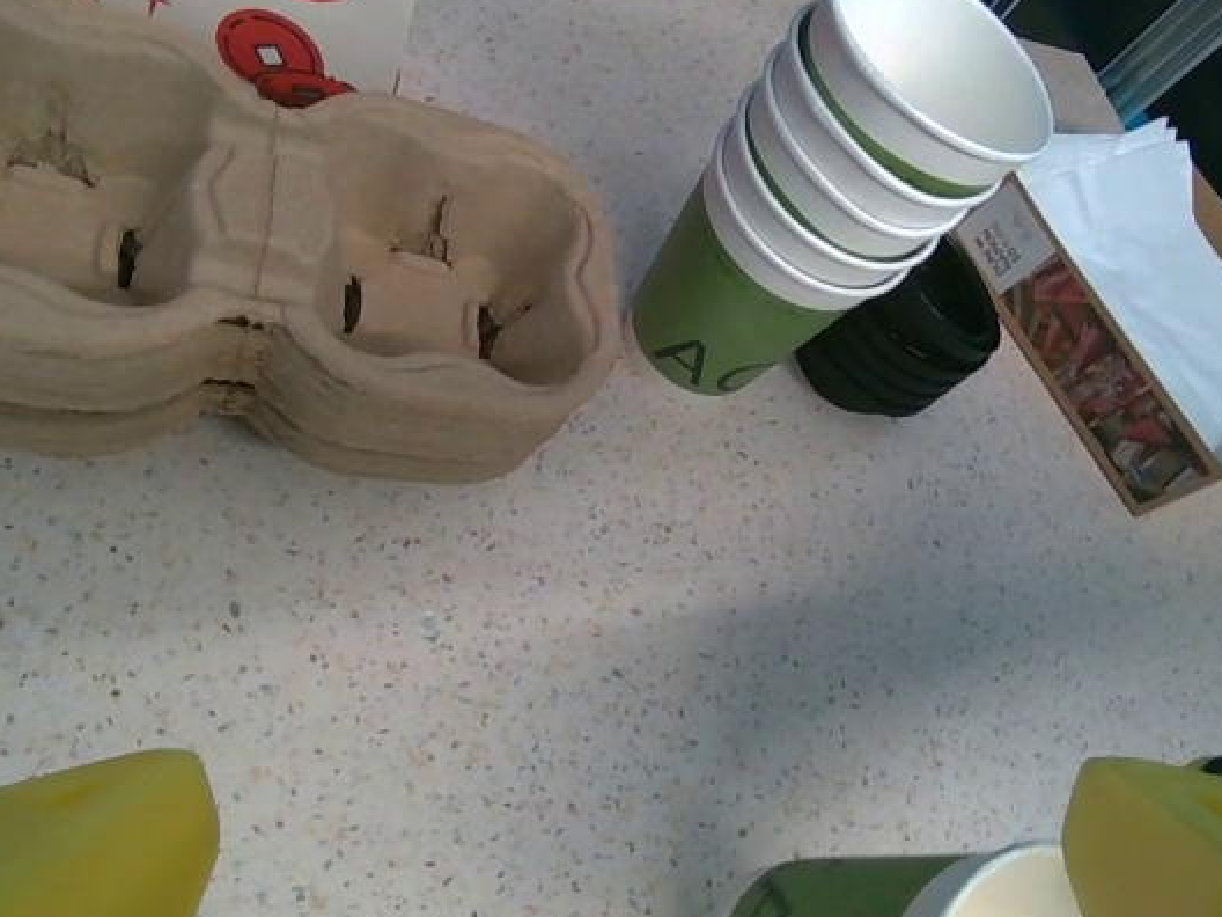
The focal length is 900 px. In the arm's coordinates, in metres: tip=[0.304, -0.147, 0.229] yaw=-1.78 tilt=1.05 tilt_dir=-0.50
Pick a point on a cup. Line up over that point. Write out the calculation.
Cup: pixel (915, 65)
Going straight down, the gripper lands at: (314, 908)
Error right in the picture ≈ 0.133 m
Error up in the picture ≈ 0.260 m
Picture right, in the arm's axes = (cos(yaw), sin(yaw)) = (cos(-1.78), sin(-1.78)) = (-0.208, -0.978)
Picture up, in the arm's axes = (-sin(yaw), cos(yaw)) = (0.978, -0.208)
Move = error right * picture right + error up * picture up = 0.133 * (-0.208, -0.978) + 0.260 * (0.978, -0.208) = (0.227, -0.184) m
New position = tip + move = (0.304, -0.147) + (0.227, -0.184) = (0.531, -0.331) m
Length of the move = sqrt(0.227^2 + (-0.184)^2) = 0.292 m
Lined up already (within 0.02 m)? 0.292 >= 0.02, so no
